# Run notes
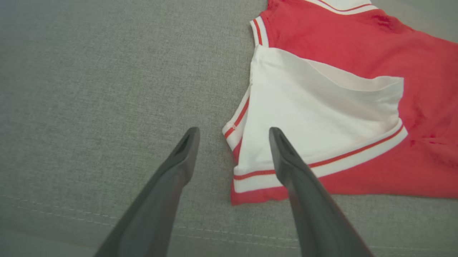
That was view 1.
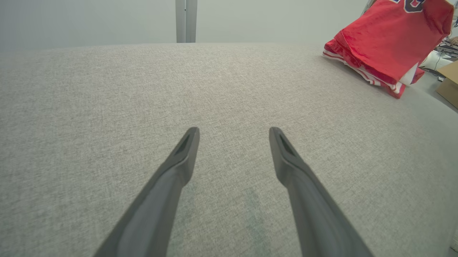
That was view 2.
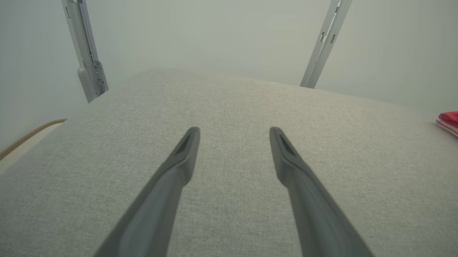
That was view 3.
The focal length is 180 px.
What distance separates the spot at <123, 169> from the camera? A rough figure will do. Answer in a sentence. The depth is 21 cm.
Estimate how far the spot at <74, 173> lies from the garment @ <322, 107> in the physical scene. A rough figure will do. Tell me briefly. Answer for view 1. Around 21 cm, point to point.
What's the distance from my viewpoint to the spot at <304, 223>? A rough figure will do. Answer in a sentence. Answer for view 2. The spot at <304, 223> sits about 6 cm away.
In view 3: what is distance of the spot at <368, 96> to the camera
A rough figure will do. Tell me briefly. Depth: 82 cm.
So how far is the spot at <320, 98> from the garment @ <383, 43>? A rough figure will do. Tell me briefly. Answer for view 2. 22 cm
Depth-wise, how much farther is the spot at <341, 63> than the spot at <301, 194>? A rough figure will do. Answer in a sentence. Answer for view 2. It's 35 cm deeper.
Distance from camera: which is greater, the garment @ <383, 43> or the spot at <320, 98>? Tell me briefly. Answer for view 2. the garment @ <383, 43>
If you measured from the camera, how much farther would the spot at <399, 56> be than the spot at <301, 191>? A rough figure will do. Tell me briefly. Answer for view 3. 65 cm behind.
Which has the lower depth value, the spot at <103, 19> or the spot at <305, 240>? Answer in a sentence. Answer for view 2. The spot at <305, 240> is nearer.
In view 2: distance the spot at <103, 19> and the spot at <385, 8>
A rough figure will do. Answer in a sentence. It comes to 69 cm.
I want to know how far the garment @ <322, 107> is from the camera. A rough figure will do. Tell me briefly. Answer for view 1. Depth: 15 cm.
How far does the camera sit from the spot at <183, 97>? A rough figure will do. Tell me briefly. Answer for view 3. About 36 cm from the camera.
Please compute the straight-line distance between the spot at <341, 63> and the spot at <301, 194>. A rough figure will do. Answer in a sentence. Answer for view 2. My estimate is 46 cm.
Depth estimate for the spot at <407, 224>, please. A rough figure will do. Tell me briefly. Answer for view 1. Roughly 15 cm from the viewpoint.
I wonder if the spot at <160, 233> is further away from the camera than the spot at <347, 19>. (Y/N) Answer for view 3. N
